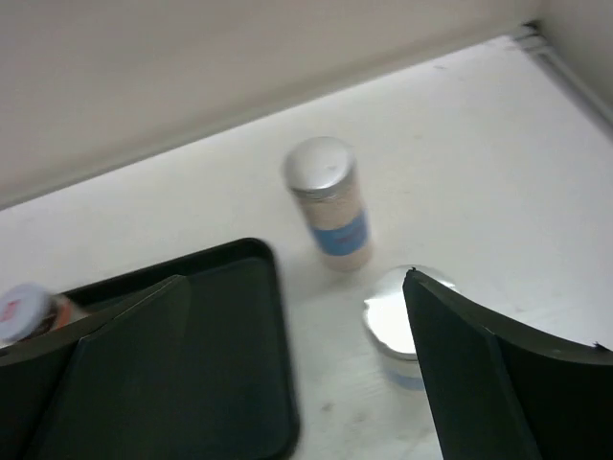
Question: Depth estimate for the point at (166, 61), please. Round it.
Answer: 51 cm or so.

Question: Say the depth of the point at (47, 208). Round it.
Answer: The depth is 61 cm.

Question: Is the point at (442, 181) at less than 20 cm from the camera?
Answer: No

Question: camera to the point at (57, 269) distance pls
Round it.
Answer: Somewhere near 53 cm.

